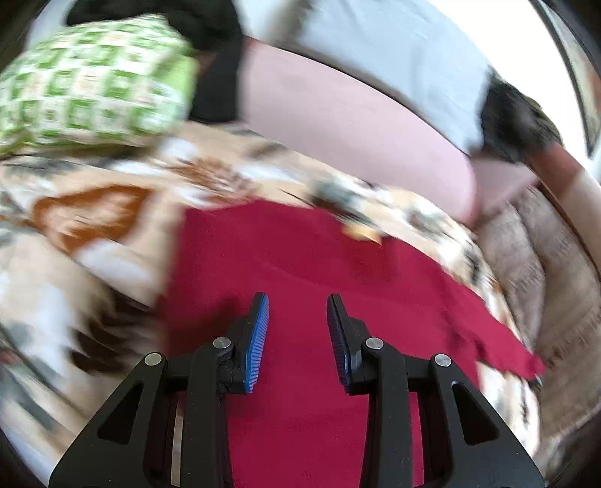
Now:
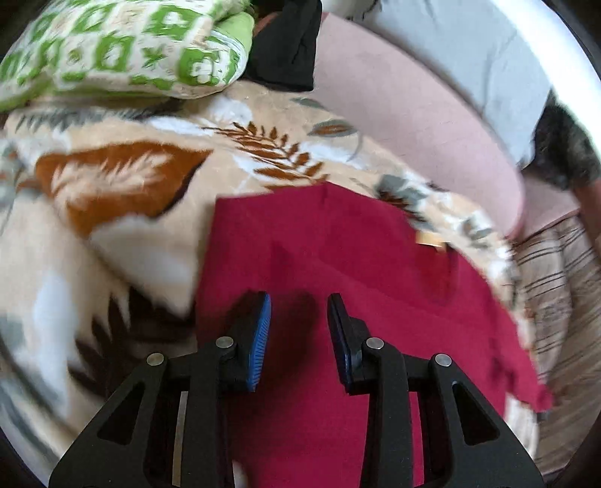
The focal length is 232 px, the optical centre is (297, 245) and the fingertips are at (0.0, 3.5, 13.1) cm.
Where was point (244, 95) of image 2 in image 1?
[186, 134]
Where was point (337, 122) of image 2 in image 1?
[269, 145]
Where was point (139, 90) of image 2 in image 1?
[103, 143]
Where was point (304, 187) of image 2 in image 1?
[240, 206]
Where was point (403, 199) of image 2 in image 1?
[338, 202]
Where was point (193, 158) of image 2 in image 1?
[151, 194]
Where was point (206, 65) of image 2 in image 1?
[151, 118]
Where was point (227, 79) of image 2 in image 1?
[170, 123]
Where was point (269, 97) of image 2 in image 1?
[208, 132]
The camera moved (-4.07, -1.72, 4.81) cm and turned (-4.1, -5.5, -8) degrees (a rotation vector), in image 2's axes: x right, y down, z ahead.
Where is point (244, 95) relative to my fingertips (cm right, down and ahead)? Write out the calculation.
In image 1: (186, 134)
Lens distortion: too large to triangulate
Depth ≈ 24.5 cm
Right of the camera ≈ -6.8 cm
Down from the camera ≈ -19.1 cm
From the fingertips = (right, down, depth) − fingertips = (-6.8, -19.1, 24.5) − (0.0, 3.5, 13.1) = (-6.8, -22.6, 11.4) cm
Between the fingers? no
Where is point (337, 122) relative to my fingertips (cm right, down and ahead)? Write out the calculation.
In image 1: (269, 145)
Lens distortion: too large to triangulate
Depth ≈ 27.7 cm
Right of the camera ≈ 5.4 cm
Down from the camera ≈ -16.5 cm
From the fingertips = (right, down, depth) − fingertips = (5.4, -16.5, 27.7) − (0.0, 3.5, 13.1) = (5.4, -20.0, 14.6) cm
Between the fingers? no
